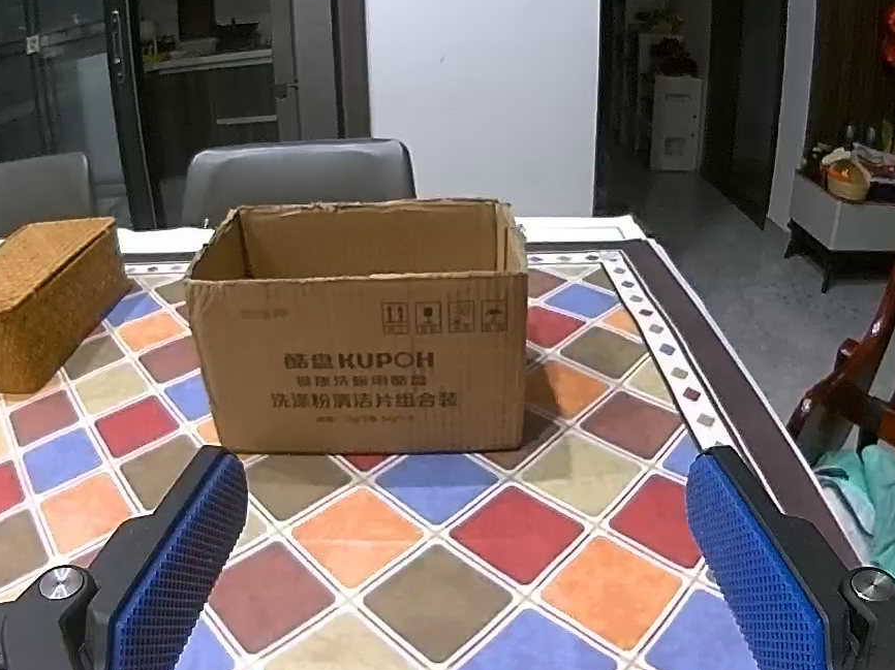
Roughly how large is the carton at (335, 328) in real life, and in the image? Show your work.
True span: about 22.6 cm
Opposite edges: (191, 332), (526, 323)
Apparent span = sqrt((526 - 191)^2 + (332 - 323)^2) = 335 px
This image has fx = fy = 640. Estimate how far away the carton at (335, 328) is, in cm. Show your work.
Distance from the camera = focal length * true span / apparent span = 640 * 22.6 / 335 = 43.2 cm
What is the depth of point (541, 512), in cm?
40.4
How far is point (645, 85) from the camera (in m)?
3.624
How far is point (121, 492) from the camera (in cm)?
40.6
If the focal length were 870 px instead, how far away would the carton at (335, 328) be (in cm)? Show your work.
Distance from the camera = focal length * true span / apparent span = 870 * 22.6 / 335 = 58.7 cm
